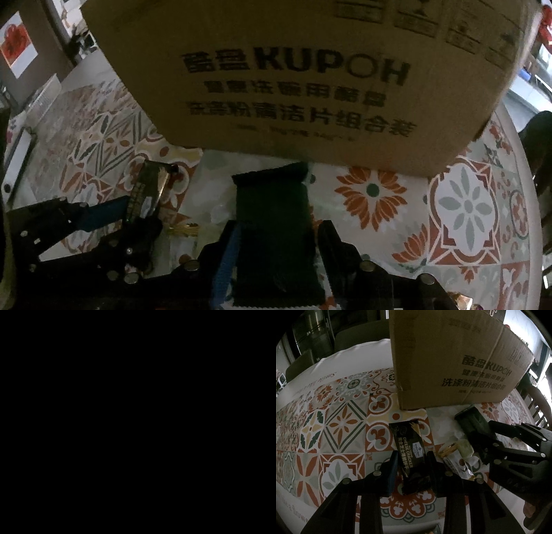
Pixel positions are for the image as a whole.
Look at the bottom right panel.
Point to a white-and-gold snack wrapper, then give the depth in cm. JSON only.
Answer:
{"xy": [457, 462], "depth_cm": 11.6}

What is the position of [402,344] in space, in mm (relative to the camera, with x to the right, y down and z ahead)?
(-8, -66, 65)

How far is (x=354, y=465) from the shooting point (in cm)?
11.7

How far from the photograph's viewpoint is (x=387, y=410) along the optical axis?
158mm

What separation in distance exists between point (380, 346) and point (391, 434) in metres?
0.366

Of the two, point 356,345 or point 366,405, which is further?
point 356,345

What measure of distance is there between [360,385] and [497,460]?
0.244m

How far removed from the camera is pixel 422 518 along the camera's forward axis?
0.091 meters

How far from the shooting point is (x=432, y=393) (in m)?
0.127

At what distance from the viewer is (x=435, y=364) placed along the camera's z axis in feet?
0.285

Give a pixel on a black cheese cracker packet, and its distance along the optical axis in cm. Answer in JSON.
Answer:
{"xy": [409, 446], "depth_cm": 12.0}

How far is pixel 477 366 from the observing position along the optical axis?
0.091 meters

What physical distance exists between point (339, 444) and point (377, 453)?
0.065 m

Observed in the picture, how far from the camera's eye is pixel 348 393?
0.176 meters

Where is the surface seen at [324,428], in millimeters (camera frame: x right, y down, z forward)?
(-157, 3, 139)

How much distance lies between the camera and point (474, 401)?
16.0 cm

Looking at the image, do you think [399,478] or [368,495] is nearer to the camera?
[368,495]

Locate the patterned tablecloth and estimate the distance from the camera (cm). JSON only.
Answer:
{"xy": [327, 430], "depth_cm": 13.8}

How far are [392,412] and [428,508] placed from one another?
141mm

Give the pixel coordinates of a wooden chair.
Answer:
(539,399)

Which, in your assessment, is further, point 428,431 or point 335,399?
point 335,399
